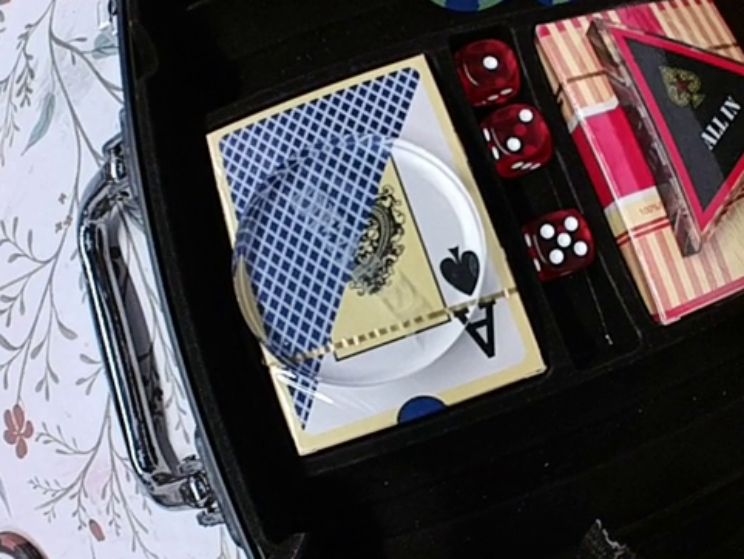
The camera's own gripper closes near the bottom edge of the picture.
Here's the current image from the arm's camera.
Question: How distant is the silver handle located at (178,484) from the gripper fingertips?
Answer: From the fingertips, the distance to the silver handle located at (178,484) comes to 7.9cm.

